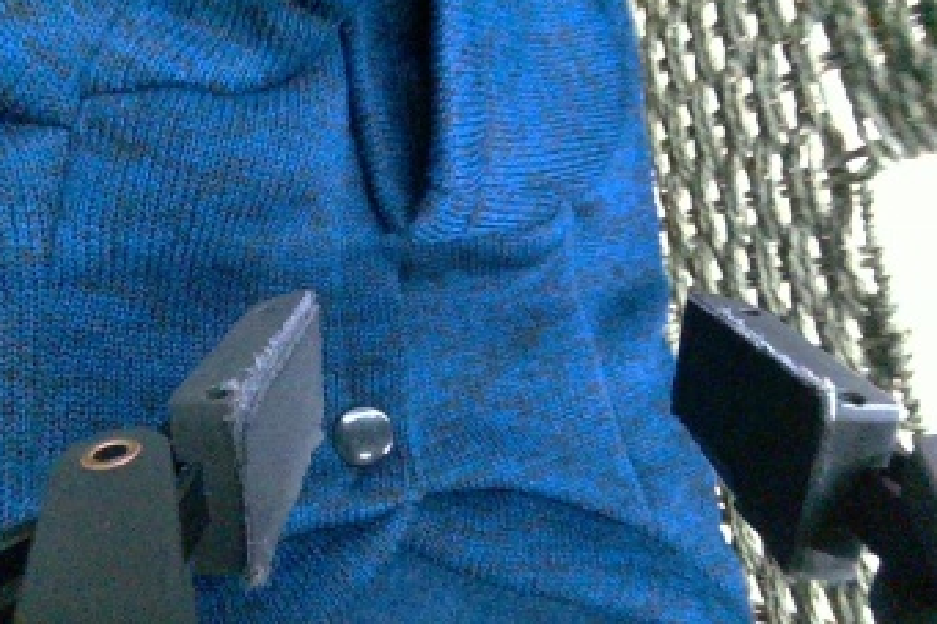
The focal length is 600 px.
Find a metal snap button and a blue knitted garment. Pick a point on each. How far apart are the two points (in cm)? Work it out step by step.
Metal snap button: at (364, 435), depth ≈ 12.5 cm
Blue knitted garment: at (210, 171), depth ≈ 11.4 cm
Gap across the image ≈ 6.0 cm
Depth gap = 12.5 − 11.4 = 1.1 cm
Straight-line distance = √(gap across the image² + depth gap²) = √(6.0² + 1.1²) = 6.1 cm
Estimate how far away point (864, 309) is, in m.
0.147
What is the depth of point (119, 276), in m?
0.110
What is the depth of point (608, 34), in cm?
16.9
